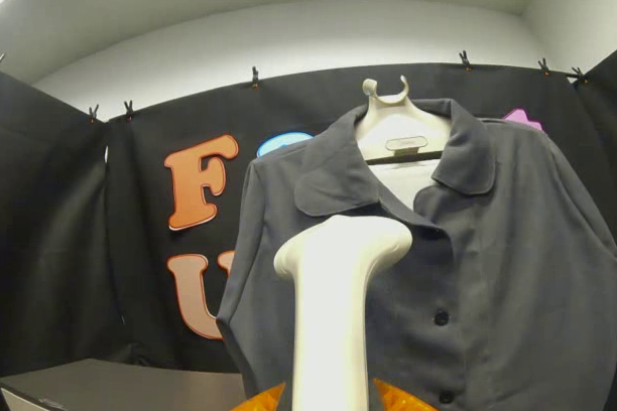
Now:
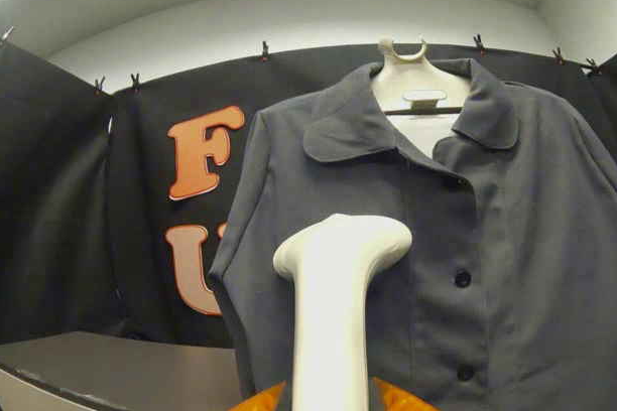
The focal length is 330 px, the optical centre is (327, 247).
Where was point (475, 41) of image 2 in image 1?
[461, 58]
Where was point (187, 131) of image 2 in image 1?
[182, 161]
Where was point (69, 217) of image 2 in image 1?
[72, 246]
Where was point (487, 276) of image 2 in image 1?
[464, 314]
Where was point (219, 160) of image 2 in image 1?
[215, 190]
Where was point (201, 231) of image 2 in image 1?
[201, 260]
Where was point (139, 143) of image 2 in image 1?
[136, 172]
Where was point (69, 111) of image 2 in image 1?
[64, 140]
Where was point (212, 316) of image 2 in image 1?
[214, 341]
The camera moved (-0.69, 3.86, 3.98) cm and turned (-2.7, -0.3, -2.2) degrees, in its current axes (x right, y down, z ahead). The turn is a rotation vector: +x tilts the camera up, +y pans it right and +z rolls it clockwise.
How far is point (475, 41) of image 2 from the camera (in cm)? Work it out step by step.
Same point in image 1: (461, 58)
Lens distortion: too large to triangulate
Depth ≈ 99.3 cm
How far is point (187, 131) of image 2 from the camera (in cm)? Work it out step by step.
Same point in image 1: (182, 161)
Lens distortion: too large to triangulate
Depth ≈ 104.2 cm
